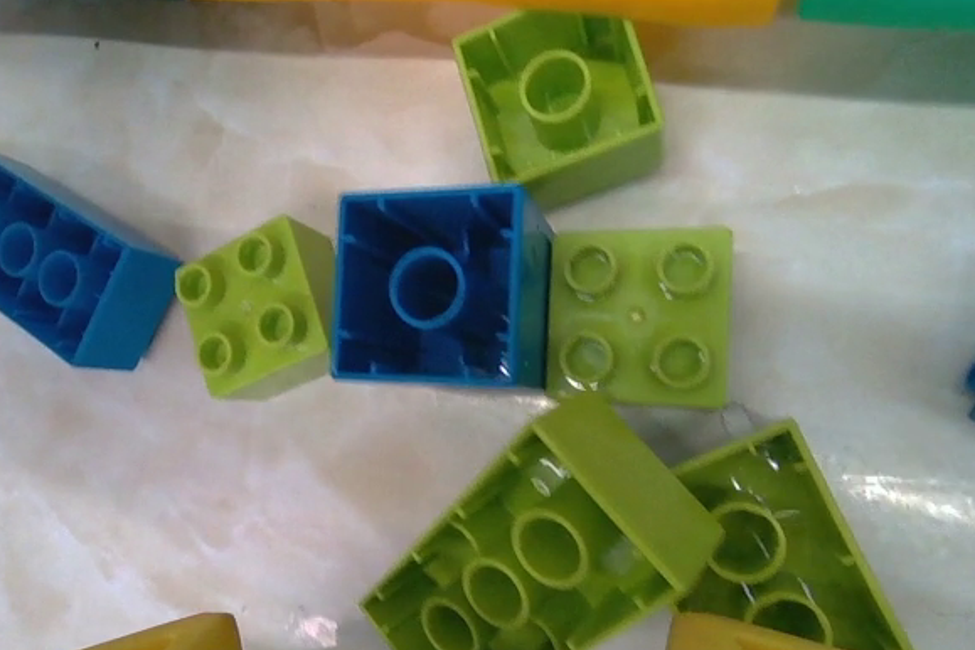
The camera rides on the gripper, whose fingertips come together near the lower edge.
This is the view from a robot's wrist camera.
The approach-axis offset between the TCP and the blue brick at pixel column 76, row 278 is 3.7in.
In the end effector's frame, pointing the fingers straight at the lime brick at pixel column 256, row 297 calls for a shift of 1.7in to the left and 1.1in up.
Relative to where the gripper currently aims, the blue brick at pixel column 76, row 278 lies 3.7in to the left and 1.1in up.
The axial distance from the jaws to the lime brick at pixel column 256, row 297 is 2.8in.
